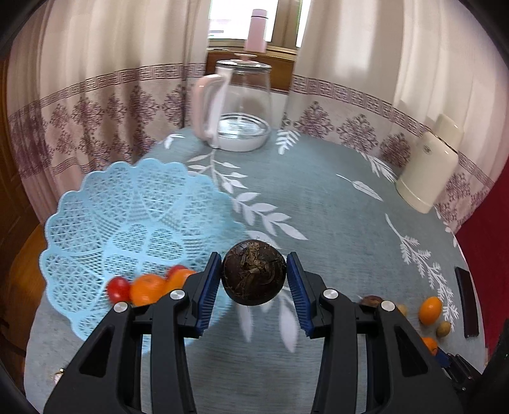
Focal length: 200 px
the dark round fruit at [253, 276] aperture needed: 3.7 centimetres
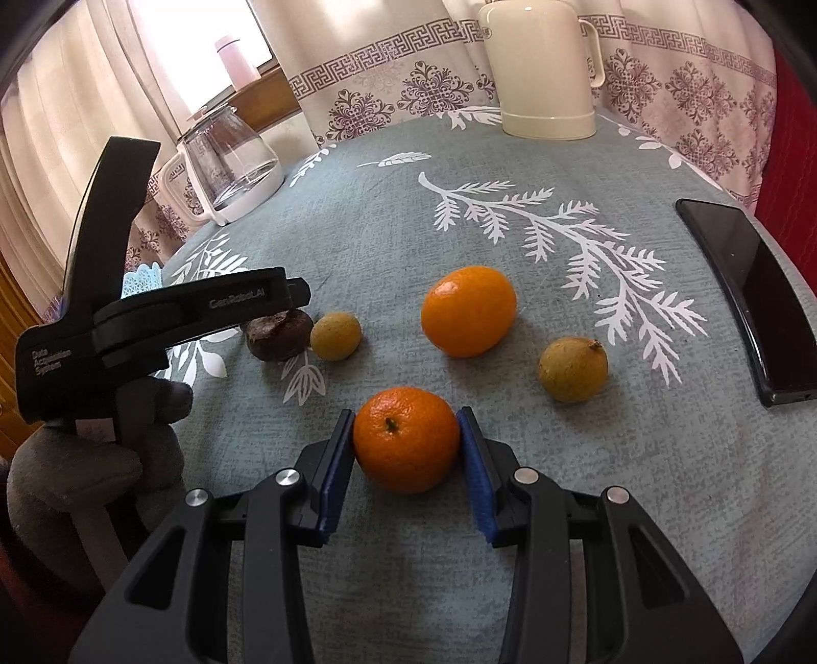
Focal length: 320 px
the orange at [407, 432] aperture needed: 3.6 centimetres
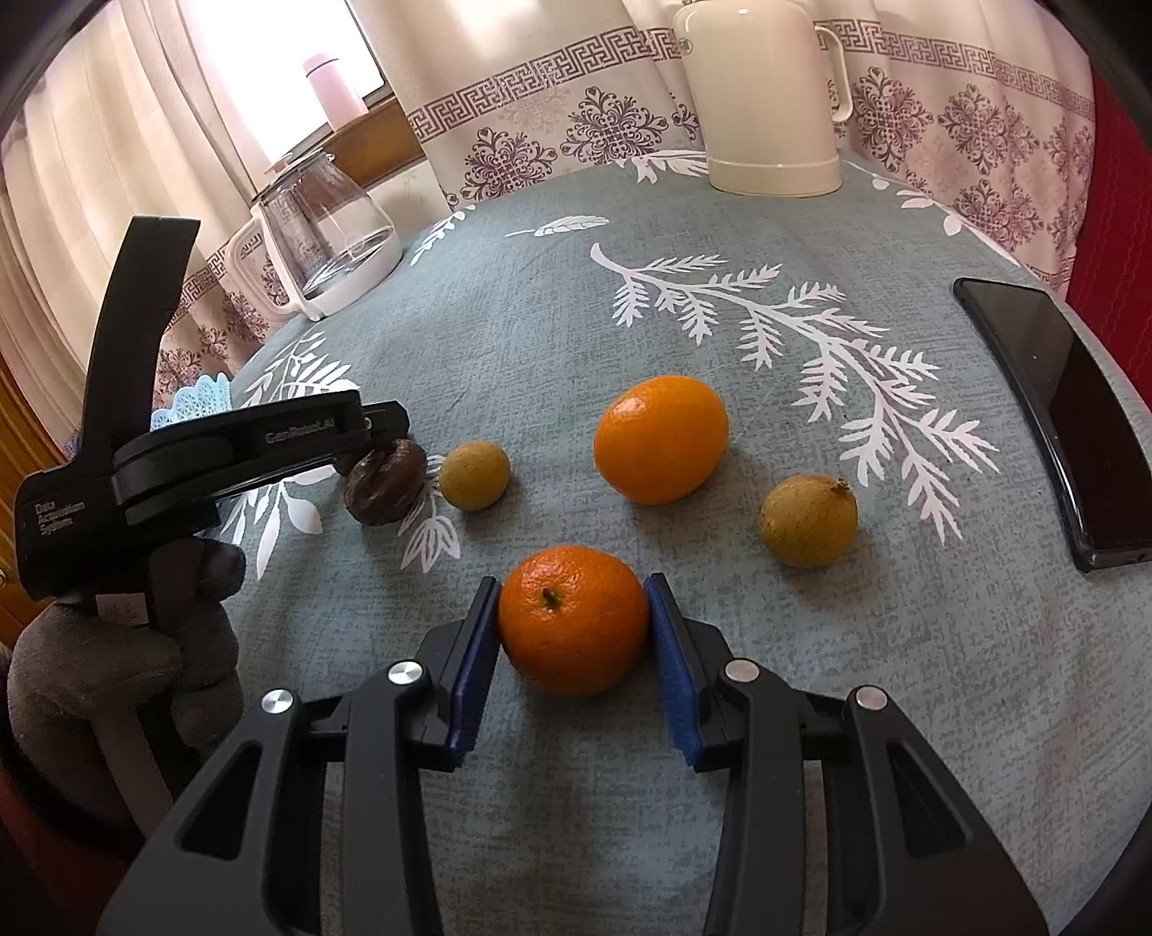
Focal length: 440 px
the similar small fruit at [474, 472] aperture needed: 2.7 centimetres
